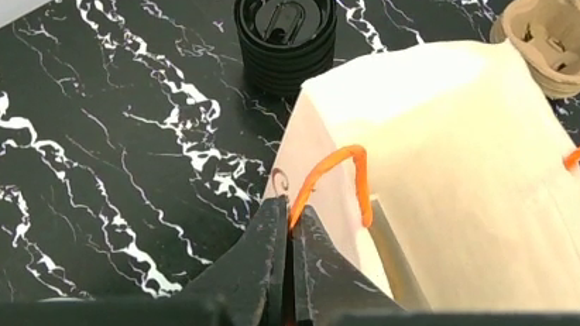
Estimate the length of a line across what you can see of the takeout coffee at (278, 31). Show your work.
Physical size: about 8.6 cm
Edge pixels: (239, 39), (336, 21)
Apparent size = sqrt((336 - 239)^2 + (39 - 21)^2) = 99 px
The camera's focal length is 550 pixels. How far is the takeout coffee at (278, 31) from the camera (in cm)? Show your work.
Distance from the camera = focal length * physical size / apparent size = 550 * 8.6 / 99 = 47.8 cm
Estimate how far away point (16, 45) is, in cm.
54.3
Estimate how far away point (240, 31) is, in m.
0.477
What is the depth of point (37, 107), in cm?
51.8
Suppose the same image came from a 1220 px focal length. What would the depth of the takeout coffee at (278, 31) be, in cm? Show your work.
Distance from the camera = focal length * physical size / apparent size = 1220 * 8.6 / 99 = 106.0 cm
